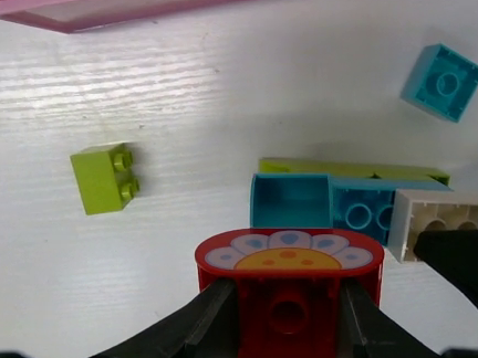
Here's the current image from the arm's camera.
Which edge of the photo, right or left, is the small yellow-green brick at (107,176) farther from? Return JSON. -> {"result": "right"}
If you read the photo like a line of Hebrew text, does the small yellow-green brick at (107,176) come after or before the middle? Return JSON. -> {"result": "after"}
